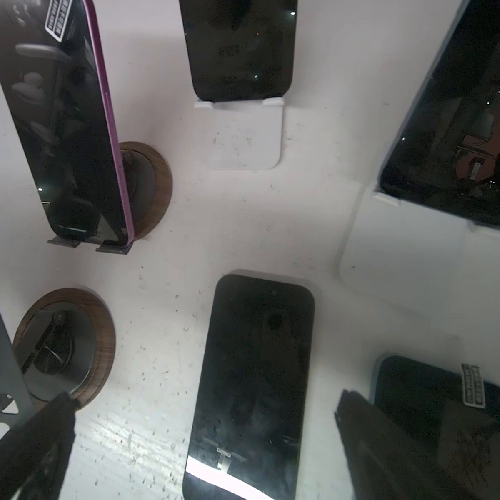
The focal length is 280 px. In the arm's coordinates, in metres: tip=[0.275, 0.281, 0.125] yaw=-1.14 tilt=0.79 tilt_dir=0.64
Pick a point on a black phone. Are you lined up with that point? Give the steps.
Black phone: at (242, 459)
Where the gripper would land if lowered vertically: (242, 373)
Gap right in the picture ≈ -0.001 m
Gap up in the picture ≈ -0.049 m
Picture right, in the arm's axes = (cos(yaw), sin(yaw)) = (cos(-1.14), sin(-1.14)) = (0.418, -0.909)
Picture up, in the arm's axes = (-sin(yaw), cos(yaw)) = (0.909, 0.418)
Move = gap right × picture right + gap up × picture up = -0.001 × (0.418, -0.909) + (-0.049) × (0.909, 0.418) = (-0.045, -0.020) m
Target = tip + move = (0.275, 0.281) + (-0.045, -0.020) = (0.230, 0.261) m
Length of the move = √((-0.045)² + (-0.020)²) = 0.049 m
Lined up (within 0.02 m)? 0.049 ≥ 0.02, so no
